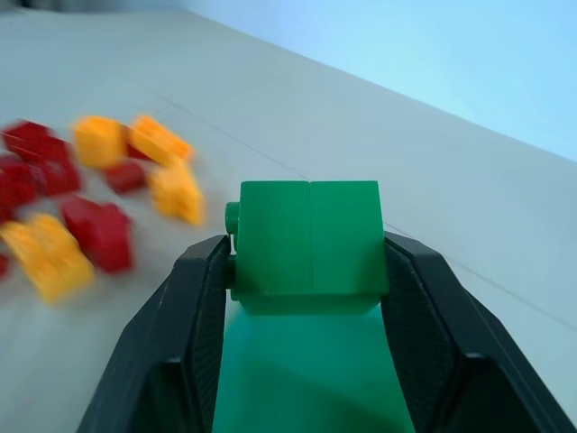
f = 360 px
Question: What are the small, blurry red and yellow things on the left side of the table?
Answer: Small plastic toy blocks

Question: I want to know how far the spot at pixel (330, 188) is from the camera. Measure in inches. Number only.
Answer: 3.8

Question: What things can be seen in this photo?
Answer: Gripper fingers, colored blocks, a green surface below the gripper, a pale tabletop

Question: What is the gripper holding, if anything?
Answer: The gripper is holding a green block between its two black fingers.

